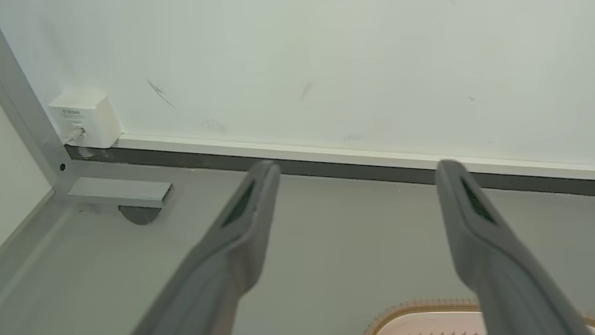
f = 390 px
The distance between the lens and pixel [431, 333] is 43.0 cm.
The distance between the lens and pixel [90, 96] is 73.8 cm.
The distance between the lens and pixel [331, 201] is 73.2 cm.
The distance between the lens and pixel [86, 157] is 83.9 cm.
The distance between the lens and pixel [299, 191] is 75.6 cm.
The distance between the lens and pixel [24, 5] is 65.5 cm.
